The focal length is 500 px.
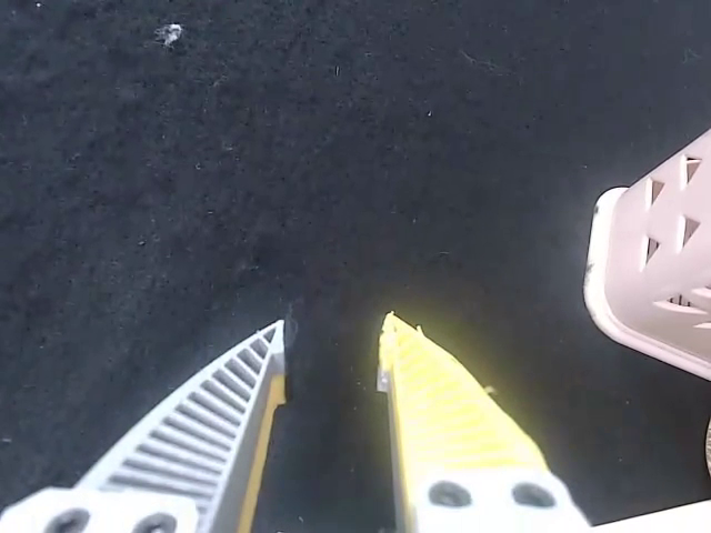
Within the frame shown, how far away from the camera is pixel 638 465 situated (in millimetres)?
171

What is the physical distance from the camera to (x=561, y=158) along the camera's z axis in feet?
0.704

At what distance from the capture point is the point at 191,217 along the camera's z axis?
0.555ft

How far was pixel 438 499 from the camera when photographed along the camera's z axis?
0.078m

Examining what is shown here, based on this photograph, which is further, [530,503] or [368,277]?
[368,277]

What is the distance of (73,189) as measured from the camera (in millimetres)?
164

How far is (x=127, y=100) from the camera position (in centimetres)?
17.9

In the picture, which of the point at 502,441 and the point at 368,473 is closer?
the point at 502,441

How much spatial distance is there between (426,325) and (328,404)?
0.043m

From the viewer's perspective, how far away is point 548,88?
8.98 inches

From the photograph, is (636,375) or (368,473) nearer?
(368,473)

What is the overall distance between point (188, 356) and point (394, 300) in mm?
70

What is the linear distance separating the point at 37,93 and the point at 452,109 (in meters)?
0.155

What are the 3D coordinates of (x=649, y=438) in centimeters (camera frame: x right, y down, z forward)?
(10.6, 6.1, 17.5)

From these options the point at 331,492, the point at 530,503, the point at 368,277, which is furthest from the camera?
the point at 368,277

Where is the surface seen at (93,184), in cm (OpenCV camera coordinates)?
(-8.1, -2.5, 16.5)

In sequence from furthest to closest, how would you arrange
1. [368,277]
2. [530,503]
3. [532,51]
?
[532,51]
[368,277]
[530,503]

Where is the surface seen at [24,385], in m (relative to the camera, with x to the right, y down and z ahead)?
(-0.088, 0.035, 0.140)

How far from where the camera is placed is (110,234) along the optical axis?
16.1cm

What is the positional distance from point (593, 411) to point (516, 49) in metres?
0.160

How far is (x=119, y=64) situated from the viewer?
184 millimetres

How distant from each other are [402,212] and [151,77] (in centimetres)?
10.4

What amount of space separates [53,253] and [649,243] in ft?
0.617
